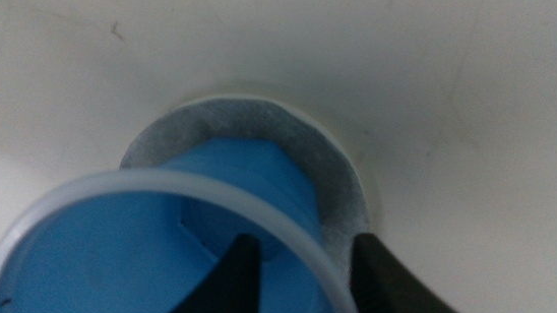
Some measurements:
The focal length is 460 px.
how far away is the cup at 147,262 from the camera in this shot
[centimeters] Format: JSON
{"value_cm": 15.3}

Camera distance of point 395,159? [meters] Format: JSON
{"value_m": 0.147}

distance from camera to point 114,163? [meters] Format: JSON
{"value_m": 0.153}

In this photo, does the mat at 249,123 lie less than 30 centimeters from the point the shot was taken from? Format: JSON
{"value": true}

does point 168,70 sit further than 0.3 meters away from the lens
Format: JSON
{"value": false}

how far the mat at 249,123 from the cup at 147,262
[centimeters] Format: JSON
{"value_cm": 5.9}

